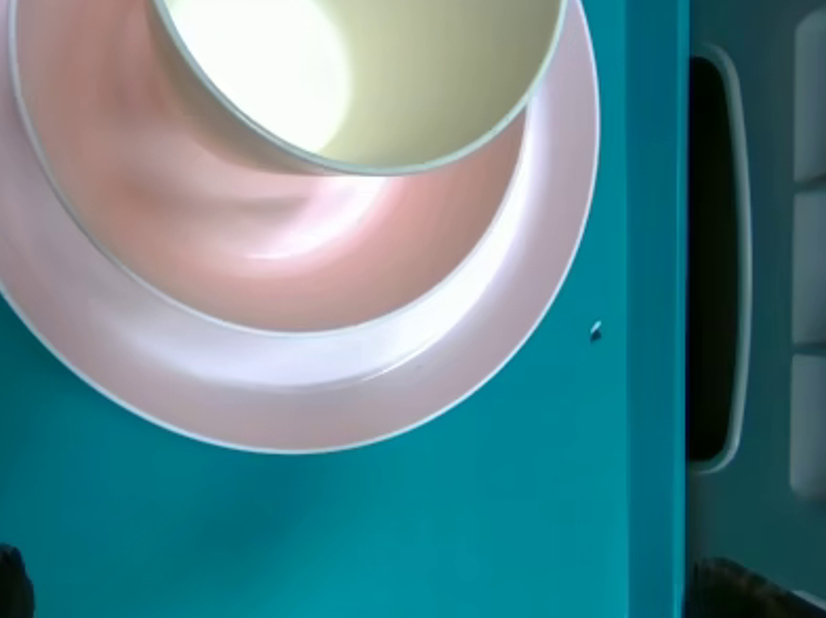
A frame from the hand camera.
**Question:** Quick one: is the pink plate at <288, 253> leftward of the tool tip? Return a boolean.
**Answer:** True

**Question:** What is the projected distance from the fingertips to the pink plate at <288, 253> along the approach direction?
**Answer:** 12.2 centimeters

